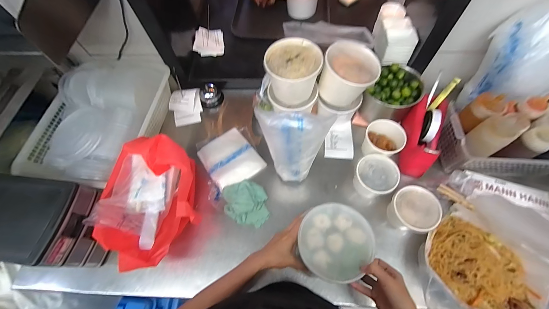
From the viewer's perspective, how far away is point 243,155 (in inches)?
25.93

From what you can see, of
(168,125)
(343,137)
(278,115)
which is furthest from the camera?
(168,125)

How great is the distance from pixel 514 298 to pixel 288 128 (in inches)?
21.29

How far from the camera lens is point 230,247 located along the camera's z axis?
1.856ft

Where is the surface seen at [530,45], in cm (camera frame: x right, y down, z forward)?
(54.3, -23.1, 49.4)

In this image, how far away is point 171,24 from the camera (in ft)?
2.442

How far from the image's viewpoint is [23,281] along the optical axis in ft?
1.819

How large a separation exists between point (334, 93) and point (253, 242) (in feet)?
1.421

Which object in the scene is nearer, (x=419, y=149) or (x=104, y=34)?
(x=419, y=149)

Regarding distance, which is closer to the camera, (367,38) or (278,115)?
(278,115)

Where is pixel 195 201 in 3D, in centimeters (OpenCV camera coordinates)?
(-21.4, 12.7, 63.2)

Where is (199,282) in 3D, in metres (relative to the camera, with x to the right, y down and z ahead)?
(-0.173, 0.295, 0.537)

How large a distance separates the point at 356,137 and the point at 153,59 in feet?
2.194

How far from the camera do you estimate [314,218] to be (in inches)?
19.24

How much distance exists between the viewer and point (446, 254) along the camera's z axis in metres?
0.478

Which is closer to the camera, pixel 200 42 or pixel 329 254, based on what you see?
pixel 329 254

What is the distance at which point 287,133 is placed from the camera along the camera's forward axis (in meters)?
0.429

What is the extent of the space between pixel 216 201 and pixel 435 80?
2.090 feet

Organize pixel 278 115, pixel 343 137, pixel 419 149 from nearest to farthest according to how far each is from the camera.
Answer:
pixel 278 115 < pixel 419 149 < pixel 343 137

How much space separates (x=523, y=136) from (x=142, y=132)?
2.910 feet

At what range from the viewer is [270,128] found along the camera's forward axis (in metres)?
0.427

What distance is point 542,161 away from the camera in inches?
20.62

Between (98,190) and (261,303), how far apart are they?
1.533 feet
